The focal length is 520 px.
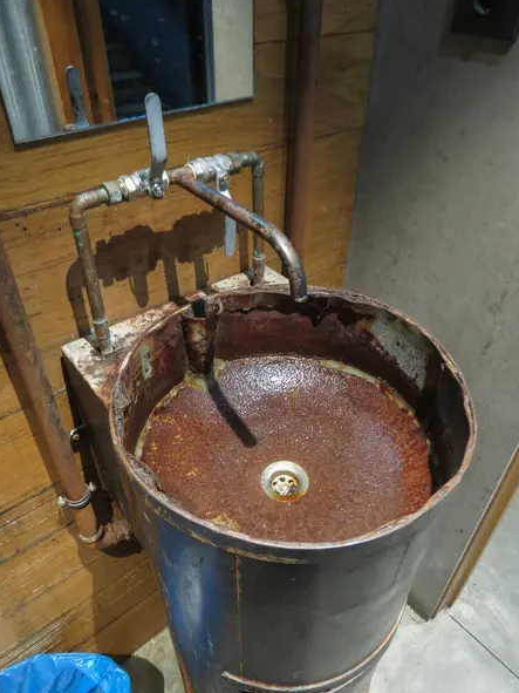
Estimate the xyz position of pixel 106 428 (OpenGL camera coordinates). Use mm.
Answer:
(-229, -122, -770)

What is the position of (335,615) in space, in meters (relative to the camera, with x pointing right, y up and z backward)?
(0.09, -0.32, -0.62)

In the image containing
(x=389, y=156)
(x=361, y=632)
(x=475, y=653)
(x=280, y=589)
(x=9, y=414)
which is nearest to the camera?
(x=280, y=589)

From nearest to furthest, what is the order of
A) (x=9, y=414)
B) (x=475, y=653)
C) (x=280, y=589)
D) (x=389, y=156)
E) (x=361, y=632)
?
(x=280, y=589), (x=361, y=632), (x=9, y=414), (x=389, y=156), (x=475, y=653)

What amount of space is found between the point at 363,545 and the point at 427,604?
1.16 meters

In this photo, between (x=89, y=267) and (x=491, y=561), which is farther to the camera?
(x=491, y=561)

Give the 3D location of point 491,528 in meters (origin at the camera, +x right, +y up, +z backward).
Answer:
(0.57, -0.44, -1.27)

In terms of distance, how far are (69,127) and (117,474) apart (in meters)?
0.51

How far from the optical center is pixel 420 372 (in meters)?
0.79

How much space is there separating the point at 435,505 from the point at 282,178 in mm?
673

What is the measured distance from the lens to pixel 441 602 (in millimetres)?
1456

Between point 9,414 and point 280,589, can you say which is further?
point 9,414

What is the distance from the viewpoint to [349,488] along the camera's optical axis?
2.54 feet

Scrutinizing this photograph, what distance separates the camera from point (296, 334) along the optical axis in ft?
2.98

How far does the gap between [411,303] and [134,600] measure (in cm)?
101

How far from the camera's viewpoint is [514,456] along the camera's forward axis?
1086 mm

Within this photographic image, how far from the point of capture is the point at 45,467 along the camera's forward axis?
932 millimetres

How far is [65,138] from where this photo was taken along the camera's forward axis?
2.26 ft

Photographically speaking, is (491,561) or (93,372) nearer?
(93,372)

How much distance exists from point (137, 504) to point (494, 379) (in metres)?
0.74

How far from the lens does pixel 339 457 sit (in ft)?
2.69

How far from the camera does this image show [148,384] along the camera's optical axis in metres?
0.79

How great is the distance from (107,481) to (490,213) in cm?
84
